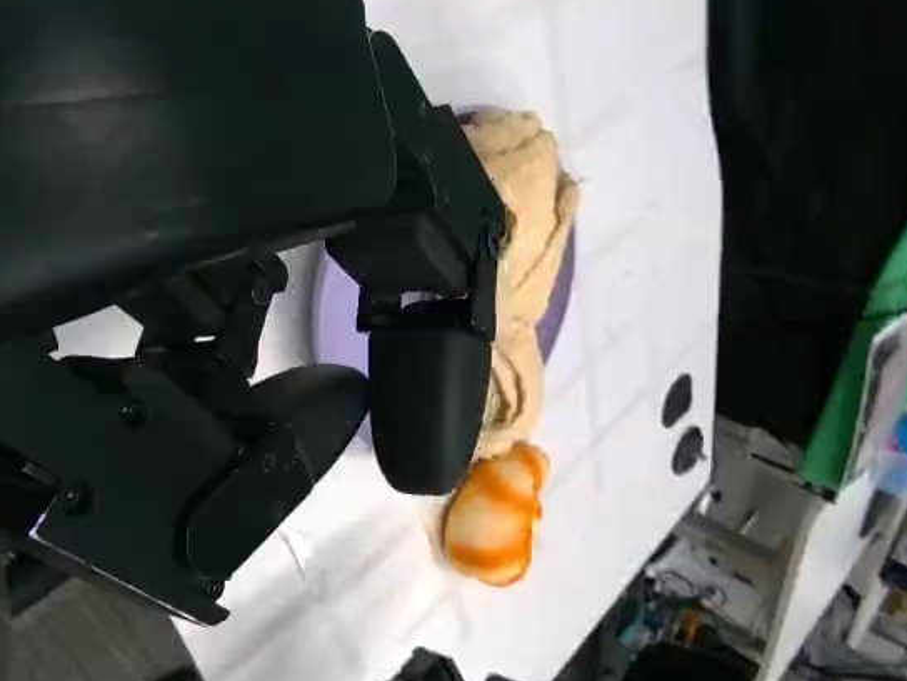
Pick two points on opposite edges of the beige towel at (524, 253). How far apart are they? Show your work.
Physical size ≈ 17.0 cm
Endpoints: (520, 113), (531, 431)
Apparent size = √((531 − 520)² + (431 − 113)²) = 318 px
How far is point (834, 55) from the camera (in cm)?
67.5
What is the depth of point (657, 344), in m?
0.586
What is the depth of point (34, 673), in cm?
104.1
